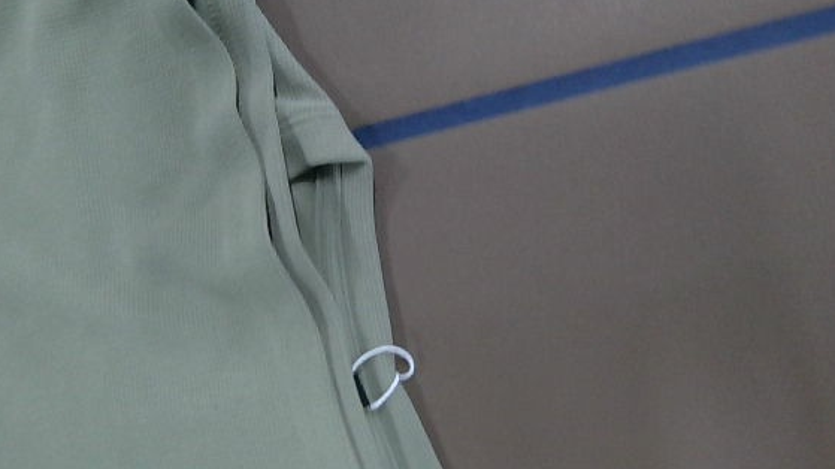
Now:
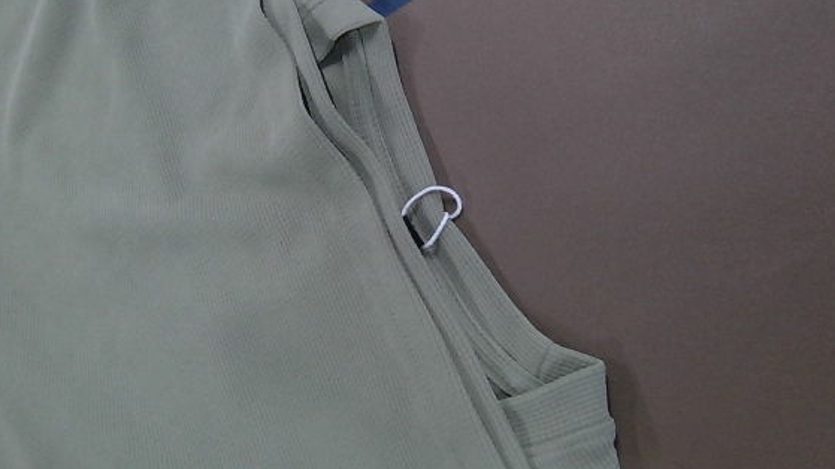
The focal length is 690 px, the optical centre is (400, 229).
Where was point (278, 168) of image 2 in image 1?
[225, 279]
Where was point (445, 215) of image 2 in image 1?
[396, 377]
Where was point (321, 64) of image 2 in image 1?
[292, 181]
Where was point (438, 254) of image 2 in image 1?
[381, 414]
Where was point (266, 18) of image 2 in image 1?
[240, 118]
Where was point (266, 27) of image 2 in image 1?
[239, 128]
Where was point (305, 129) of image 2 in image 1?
[264, 254]
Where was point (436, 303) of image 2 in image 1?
[373, 468]
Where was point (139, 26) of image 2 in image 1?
[85, 70]
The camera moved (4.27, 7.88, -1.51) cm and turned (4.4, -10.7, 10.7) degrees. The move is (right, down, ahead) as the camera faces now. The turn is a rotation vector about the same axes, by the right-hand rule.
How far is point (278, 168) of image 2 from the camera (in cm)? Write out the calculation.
Same point in image 1: (225, 279)
Lens distortion: small
Without the rotation = (225, 279) rotated by (-4.4, 10.7, -10.7) degrees = (373, 350)
Shift in y = 350 − 168 = 182 px
Pixels from centre = 350 − 229 = 121 px
Depth = (focal length × move down − pixels from centre × move ahead) / shift = (690 × 7.88 − 121 × (-1.51)) / 182 = (5437.2 − (-182.71)) / 182 = 5619.91 / 182 = 30.9 cm
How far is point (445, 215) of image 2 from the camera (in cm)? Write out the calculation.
Same point in image 1: (396, 377)
Lens distortion: small
Without the rotation = (396, 377) rotated by (-4.4, 10.7, -10.7) degrees = (561, 423)
Shift in y = 423 − 215 = 208 px
Pixels from centre = 423 − 229 = 194 px
Depth = (focal length × move down − pixels from centre × move ahead) / shift = (690 × 7.88 − 194 × (-1.51)) / 208 = (5437.2 − (-292.94)) / 208 = 5730.14 / 208 = 27.5 cm
